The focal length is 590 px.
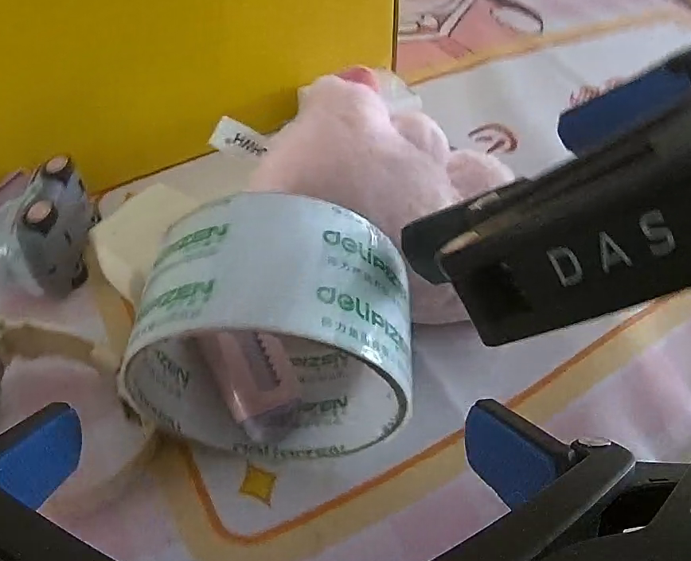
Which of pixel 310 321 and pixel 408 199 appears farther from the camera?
pixel 408 199

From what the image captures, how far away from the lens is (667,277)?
0.083 metres

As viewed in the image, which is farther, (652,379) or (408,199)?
(652,379)

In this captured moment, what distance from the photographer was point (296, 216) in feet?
0.510

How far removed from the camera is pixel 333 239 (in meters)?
0.156

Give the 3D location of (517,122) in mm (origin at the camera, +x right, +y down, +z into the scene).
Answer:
(99, -88, 319)

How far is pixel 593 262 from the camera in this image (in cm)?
8.9

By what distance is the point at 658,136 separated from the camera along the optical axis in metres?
0.083

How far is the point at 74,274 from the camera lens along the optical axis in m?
0.238

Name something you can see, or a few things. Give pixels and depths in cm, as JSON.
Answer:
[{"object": "tape roll", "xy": [274, 319], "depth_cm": 13.6}]

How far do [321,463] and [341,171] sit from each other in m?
0.098

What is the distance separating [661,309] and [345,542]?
166 millimetres

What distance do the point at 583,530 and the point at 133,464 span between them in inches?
6.23

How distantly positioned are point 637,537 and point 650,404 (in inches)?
6.48

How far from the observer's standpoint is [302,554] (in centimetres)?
17.7

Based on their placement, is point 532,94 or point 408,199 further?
point 532,94

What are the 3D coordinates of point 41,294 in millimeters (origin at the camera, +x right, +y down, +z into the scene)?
(-128, 6, 230)

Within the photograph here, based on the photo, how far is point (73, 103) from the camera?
0.779 ft
